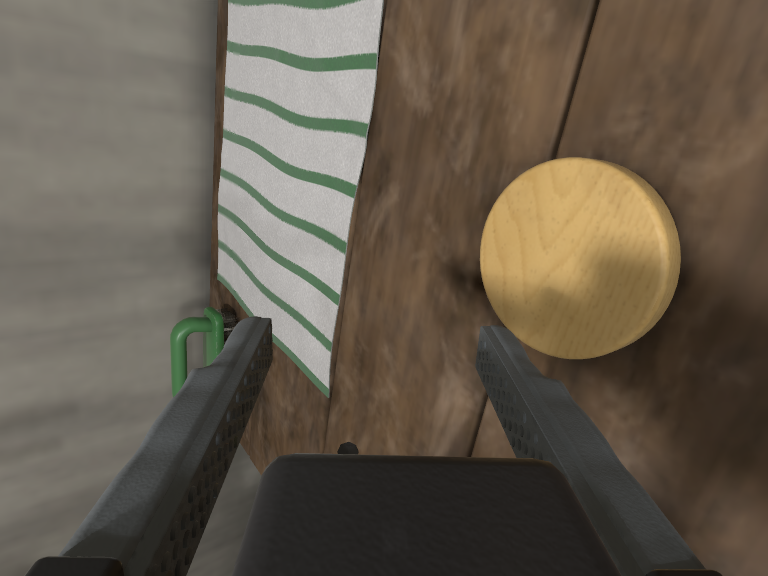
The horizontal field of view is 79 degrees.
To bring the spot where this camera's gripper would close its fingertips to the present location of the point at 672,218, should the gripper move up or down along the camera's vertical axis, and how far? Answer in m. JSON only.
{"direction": "up", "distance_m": 0.050}

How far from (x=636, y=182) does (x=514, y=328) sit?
0.095m

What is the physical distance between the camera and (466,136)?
0.300 metres

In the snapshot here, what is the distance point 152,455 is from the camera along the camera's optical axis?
0.093m

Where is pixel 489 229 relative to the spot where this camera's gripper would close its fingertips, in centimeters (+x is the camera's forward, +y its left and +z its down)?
(9.5, -6.2, -5.2)

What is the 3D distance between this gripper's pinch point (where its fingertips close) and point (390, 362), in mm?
224

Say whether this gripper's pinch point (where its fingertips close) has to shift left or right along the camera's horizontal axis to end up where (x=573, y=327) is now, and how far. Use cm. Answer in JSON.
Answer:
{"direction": "right", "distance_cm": 9.6}

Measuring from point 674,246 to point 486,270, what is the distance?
0.310ft

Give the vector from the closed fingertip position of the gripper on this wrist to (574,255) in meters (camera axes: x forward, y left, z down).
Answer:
(0.058, -0.095, -0.035)

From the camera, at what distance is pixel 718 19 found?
0.193 meters

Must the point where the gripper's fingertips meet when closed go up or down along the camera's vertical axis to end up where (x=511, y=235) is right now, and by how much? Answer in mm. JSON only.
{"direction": "up", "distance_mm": 48}

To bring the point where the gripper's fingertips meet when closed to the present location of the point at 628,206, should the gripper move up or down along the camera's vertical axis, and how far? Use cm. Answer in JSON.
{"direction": "up", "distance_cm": 5.5}

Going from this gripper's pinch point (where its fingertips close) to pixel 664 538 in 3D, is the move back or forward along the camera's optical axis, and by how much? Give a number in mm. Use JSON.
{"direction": "back", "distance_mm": 88}

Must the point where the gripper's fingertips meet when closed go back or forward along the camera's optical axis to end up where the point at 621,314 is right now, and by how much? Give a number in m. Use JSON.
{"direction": "forward", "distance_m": 0.044}

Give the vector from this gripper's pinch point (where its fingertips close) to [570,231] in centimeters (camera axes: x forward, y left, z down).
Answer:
(5.8, -9.3, -4.7)

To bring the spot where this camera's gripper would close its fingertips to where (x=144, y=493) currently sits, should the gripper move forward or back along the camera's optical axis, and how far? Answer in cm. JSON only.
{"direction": "back", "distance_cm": 8.5}

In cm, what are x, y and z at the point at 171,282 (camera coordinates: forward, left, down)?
(68.4, 31.1, -0.8)

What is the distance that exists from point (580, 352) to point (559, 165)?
0.300ft

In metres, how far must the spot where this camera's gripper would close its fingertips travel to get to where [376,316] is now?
0.227

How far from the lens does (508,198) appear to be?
251 millimetres
